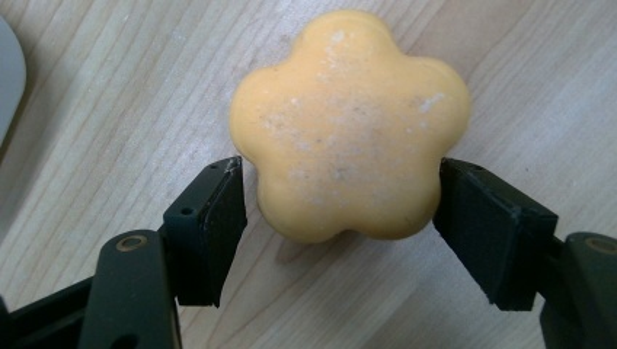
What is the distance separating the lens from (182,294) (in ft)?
0.232

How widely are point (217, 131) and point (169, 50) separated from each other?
1.28 inches

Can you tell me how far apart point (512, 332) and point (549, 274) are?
0.248ft

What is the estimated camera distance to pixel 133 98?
11.4 cm

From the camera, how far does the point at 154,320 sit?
4.9cm

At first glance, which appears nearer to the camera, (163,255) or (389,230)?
(163,255)

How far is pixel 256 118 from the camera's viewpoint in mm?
75

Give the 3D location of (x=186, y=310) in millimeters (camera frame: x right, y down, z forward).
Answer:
(-49, 55, 127)

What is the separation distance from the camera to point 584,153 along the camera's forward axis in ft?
0.357

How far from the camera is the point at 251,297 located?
12.4cm

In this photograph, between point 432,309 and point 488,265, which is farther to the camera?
point 432,309

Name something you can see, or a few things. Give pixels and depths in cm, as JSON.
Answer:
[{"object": "orange flower-shaped soap", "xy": [349, 124], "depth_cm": 7.3}]

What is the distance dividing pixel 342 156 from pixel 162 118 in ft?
0.248

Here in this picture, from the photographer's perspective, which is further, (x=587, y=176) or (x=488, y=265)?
(x=587, y=176)

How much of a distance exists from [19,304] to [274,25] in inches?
6.05

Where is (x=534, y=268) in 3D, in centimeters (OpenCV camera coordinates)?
(4.7, 1.9, 6.5)

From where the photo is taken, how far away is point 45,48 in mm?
113

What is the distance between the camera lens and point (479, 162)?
0.111m
